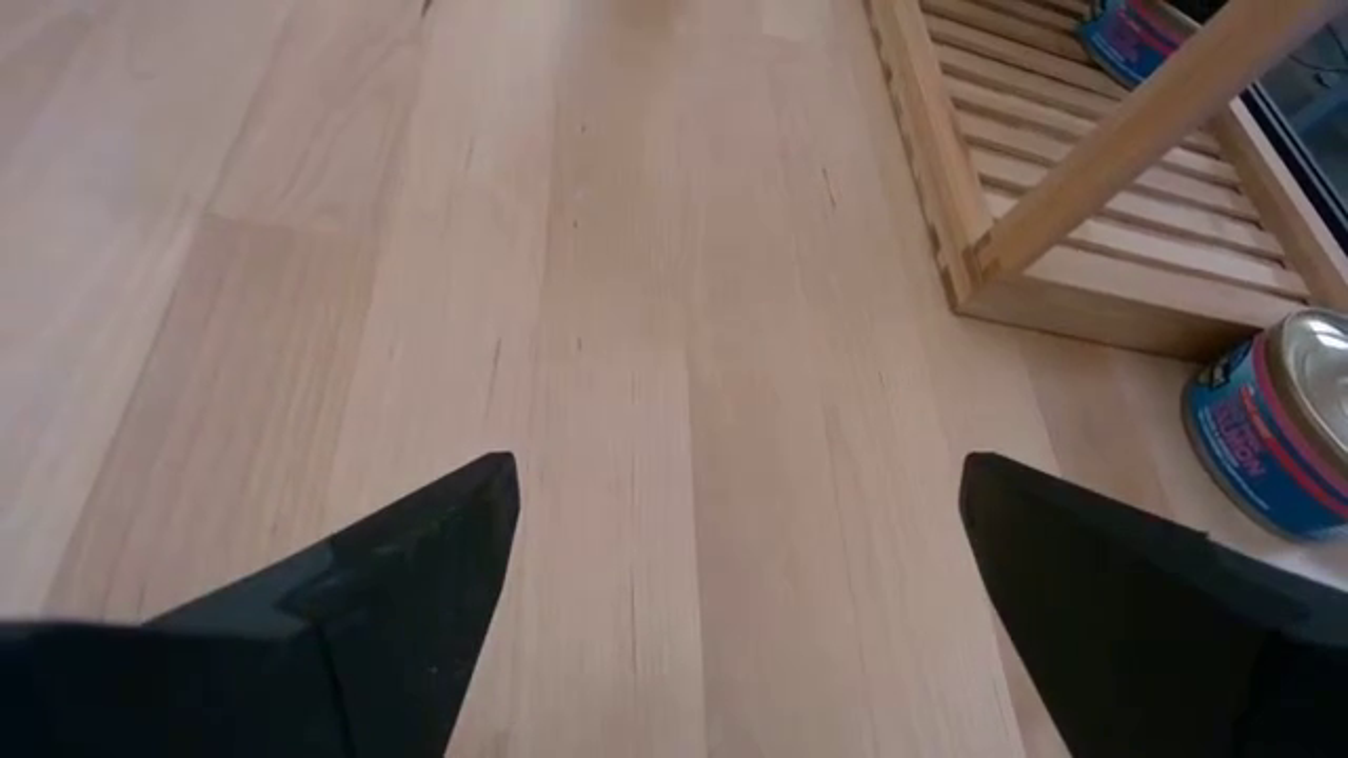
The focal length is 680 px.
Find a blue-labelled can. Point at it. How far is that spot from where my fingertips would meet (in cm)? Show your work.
Where the fingertips would meet: pixel (741, 494), depth ≈ 10.9 cm
Blue-labelled can: pixel (1273, 430), depth ≈ 24.1 cm
Forward = object depth - fingertip depth = 24.1 - 10.9 = 13.2 cm
Right of the fingertips ≈ 20.4 cm
Down from the fingertips ≈ 0.0 cm
Straight-line distance = √(forward² + right² + down²) = √(13.2² + 20.4² + 0.0²) = 24.3 cm
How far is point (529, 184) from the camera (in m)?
0.23
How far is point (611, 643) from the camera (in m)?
0.17
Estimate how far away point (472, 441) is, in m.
0.18
